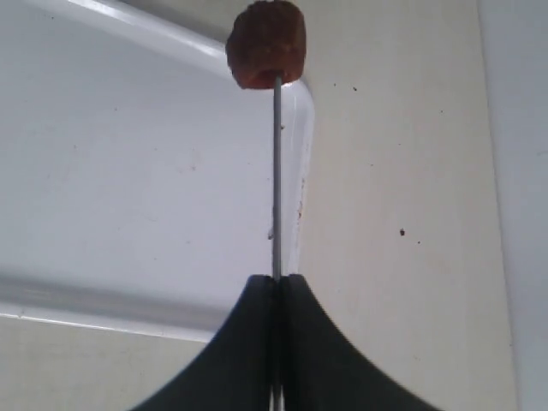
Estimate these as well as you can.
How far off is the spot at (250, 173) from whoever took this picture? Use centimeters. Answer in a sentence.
The distance from the camera to the spot at (250, 173) is 28.8 centimeters.

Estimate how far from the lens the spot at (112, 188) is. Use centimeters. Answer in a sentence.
The spot at (112, 188) sits 24.7 centimeters from the camera.

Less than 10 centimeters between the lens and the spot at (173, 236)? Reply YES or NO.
NO

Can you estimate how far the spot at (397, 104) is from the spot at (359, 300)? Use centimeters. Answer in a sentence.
The real-world distance between the spot at (359, 300) and the spot at (397, 104) is approximately 17.4 centimeters.

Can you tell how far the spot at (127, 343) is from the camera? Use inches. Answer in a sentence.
Along the camera's viewing axis, the spot at (127, 343) is 9.0 inches out.

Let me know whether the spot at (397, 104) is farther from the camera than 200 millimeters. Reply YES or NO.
YES

